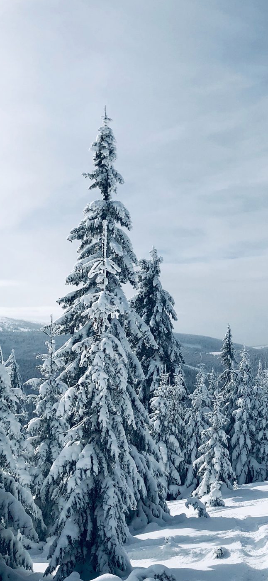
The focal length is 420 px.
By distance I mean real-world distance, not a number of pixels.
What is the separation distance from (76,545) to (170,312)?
52.7 ft

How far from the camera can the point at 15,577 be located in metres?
11.4

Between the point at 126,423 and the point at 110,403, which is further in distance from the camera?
the point at 126,423

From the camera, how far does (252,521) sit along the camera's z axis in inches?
617

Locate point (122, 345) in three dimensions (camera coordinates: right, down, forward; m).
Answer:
(-0.36, 1.79, 13.32)

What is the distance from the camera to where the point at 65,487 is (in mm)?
11421

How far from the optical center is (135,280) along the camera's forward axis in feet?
55.0

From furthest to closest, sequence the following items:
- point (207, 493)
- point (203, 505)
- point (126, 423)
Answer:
point (207, 493) → point (203, 505) → point (126, 423)

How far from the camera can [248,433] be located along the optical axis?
31.4 m

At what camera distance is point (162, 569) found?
973 cm

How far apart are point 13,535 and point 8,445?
8.74 feet

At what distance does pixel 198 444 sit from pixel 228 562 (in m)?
20.6

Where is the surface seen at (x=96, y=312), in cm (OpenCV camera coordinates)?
(-109, 66, 1208)

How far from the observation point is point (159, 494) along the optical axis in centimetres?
1732

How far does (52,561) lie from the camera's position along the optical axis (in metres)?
10.6

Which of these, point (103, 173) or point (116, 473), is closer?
point (116, 473)

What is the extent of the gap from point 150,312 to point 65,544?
16.1 m

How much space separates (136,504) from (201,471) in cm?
1331

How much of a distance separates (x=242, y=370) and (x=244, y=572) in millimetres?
23644

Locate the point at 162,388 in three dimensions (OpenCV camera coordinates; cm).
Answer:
(178, 609, 2547)

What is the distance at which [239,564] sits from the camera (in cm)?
1042

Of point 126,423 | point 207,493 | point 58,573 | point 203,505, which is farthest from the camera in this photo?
point 207,493

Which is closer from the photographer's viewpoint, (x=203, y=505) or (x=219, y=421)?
(x=203, y=505)
